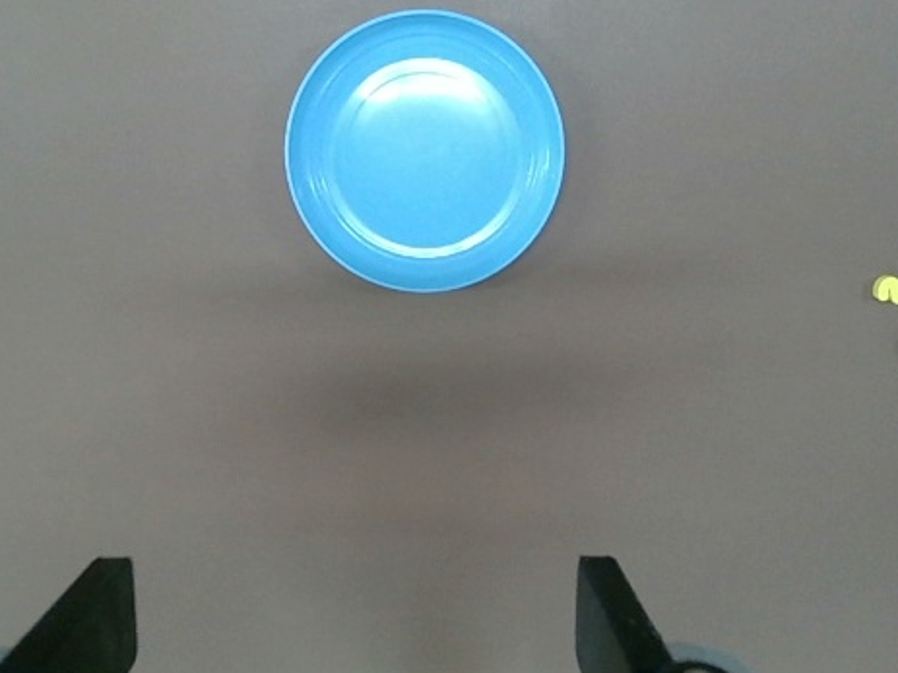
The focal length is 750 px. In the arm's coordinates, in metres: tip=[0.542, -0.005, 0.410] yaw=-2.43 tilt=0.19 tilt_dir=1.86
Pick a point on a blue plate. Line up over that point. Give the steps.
Blue plate: pixel (423, 125)
Where the gripper would land: (433, 231)
Error right in the picture ≈ -0.006 m
Error up in the picture ≈ 0.078 m
Picture right, in the arm's axes = (cos(yaw), sin(yaw)) = (cos(-2.43), sin(-2.43)) = (-0.757, -0.653)
Picture up, in the arm's axes = (-sin(yaw), cos(yaw)) = (0.653, -0.757)
Move = error right × picture right + error up × picture up = -0.006 × (-0.757, -0.653) + 0.078 × (0.653, -0.757) = (0.055, -0.055) m
Target = tip + move = (0.542, -0.005) + (0.055, -0.055) = (0.597, -0.060) m
Distance to move = √(0.055² + (-0.055)²) = 0.078 m
Lined up before moving (within 0.02 m)? 0.078 ≥ 0.02, so no
